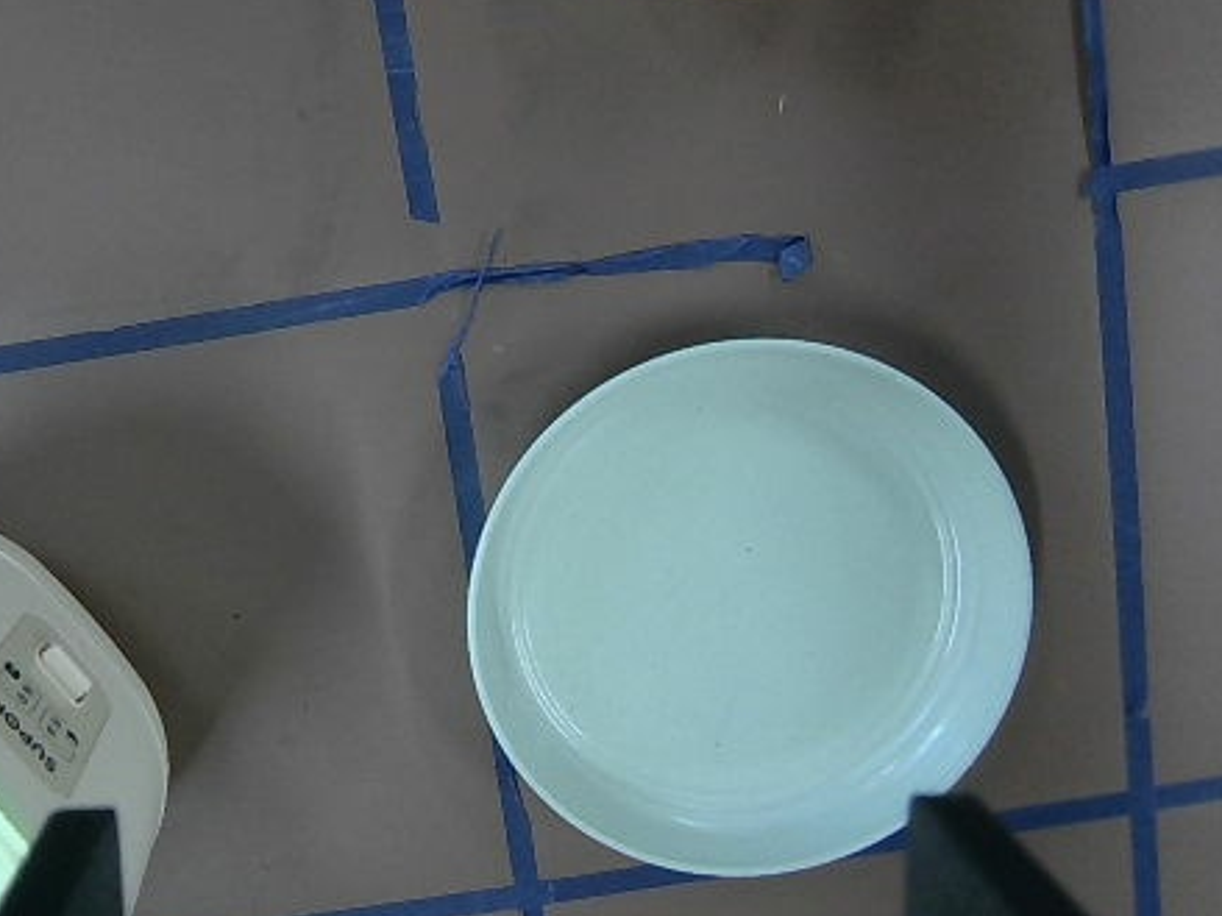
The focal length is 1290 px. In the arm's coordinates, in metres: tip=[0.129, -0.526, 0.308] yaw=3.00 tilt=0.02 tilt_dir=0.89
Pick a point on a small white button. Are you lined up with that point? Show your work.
Small white button: pixel (59, 672)
Where the gripper would land: (455, 427)
Gap right in the picture: about -0.125 m
Gap up in the picture: about -0.062 m
Picture right, in the arm's axes = (cos(yaw), sin(yaw)) = (cos(3.00), sin(3.00)) = (-0.990, 0.141)
Picture up, in the arm's axes = (-sin(yaw), cos(yaw)) = (-0.141, -0.990)
Move = gap right * picture right + gap up * picture up = -0.125 * (-0.990, 0.141) + (-0.062) * (-0.141, -0.990) = (0.132, 0.044) m
Goal = tip + move = (0.129, -0.526) + (0.132, 0.044) = (0.261, -0.482) m
Length of the move = sqrt(0.132^2 + 0.044^2) = 0.139 m
Lined up (within 0.02 m)? 0.139 >= 0.02, so no
